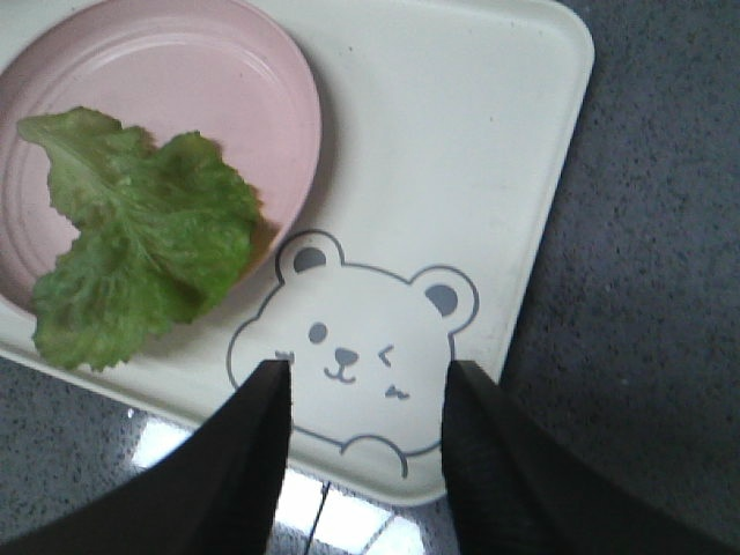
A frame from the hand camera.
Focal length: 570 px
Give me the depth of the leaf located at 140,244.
27.3 cm
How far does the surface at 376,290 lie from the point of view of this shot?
28.3 cm
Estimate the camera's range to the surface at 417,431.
26.0 cm
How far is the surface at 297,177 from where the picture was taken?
30.8 cm
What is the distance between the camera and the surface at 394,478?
25.6 cm
